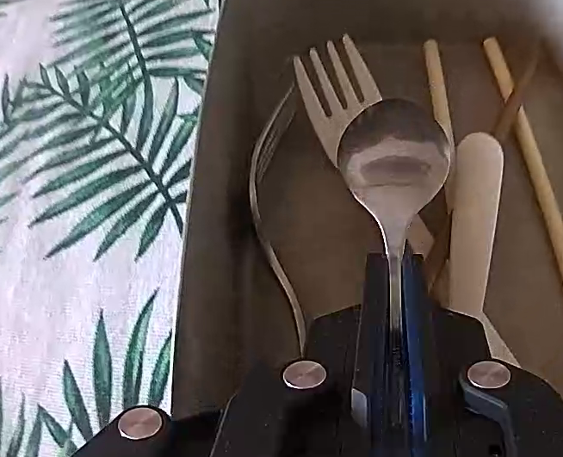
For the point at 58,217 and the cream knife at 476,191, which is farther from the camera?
That would be the point at 58,217.
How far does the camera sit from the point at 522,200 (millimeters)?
Close to 158 mm.
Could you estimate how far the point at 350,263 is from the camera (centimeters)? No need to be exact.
It's about 16 cm away.
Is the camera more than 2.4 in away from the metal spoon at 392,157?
yes
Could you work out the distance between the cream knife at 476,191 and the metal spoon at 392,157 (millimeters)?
Close to 30 mm.
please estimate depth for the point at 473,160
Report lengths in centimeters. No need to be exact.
14 cm, roughly.
